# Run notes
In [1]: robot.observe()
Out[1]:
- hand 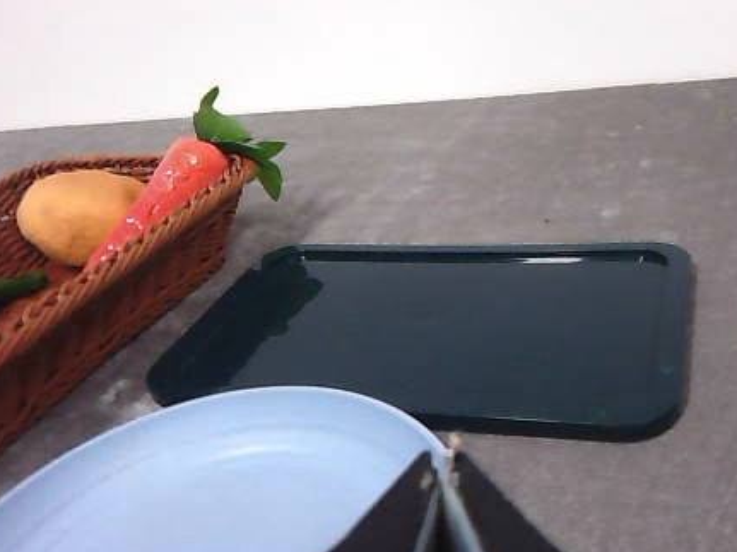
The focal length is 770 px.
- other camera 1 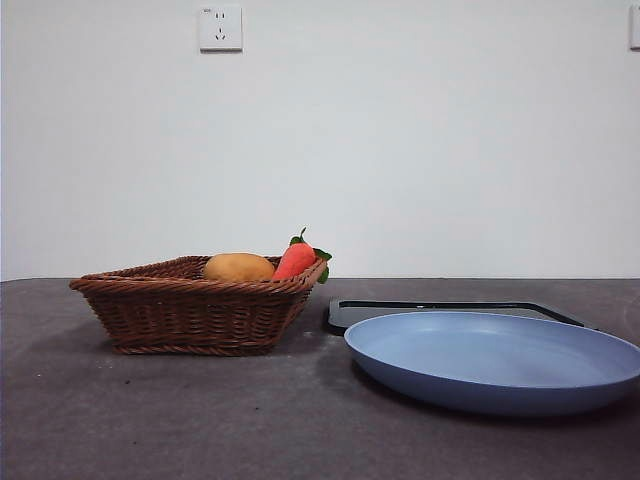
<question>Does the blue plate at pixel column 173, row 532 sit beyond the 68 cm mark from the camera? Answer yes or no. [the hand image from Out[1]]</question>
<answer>no</answer>
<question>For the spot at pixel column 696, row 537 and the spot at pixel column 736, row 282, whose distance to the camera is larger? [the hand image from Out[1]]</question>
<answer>the spot at pixel column 736, row 282</answer>
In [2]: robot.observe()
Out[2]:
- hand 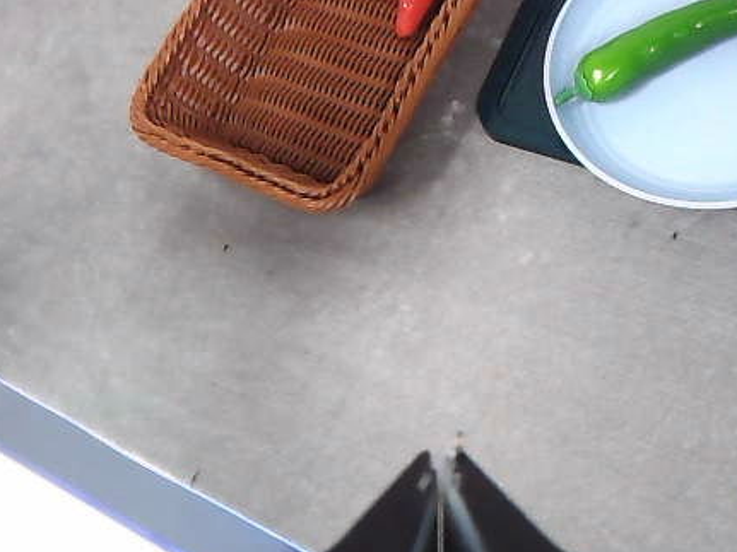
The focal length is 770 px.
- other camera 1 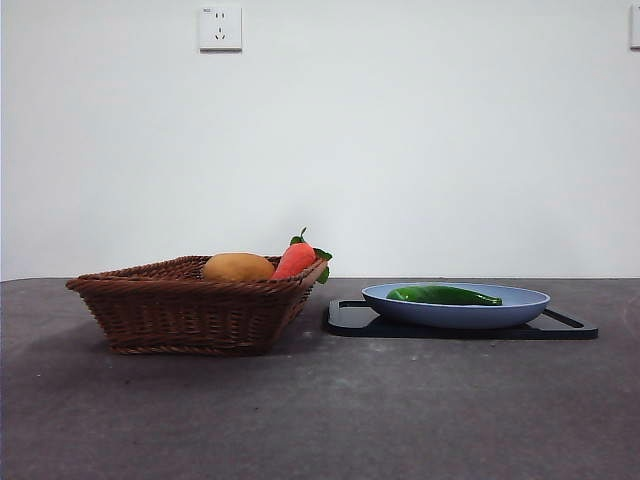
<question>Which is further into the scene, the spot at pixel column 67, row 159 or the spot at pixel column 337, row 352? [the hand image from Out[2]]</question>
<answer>the spot at pixel column 67, row 159</answer>
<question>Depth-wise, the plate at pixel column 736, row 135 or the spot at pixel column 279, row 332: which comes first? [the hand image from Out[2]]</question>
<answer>the plate at pixel column 736, row 135</answer>
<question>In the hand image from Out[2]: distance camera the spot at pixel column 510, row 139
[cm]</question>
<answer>about 49.4 cm</answer>
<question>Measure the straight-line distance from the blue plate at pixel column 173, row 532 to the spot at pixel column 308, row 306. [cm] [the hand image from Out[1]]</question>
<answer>about 17.5 cm</answer>
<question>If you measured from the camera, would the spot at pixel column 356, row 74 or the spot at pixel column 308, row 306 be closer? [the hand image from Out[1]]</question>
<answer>the spot at pixel column 308, row 306</answer>
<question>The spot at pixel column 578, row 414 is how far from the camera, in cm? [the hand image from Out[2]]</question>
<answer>about 41.9 cm</answer>
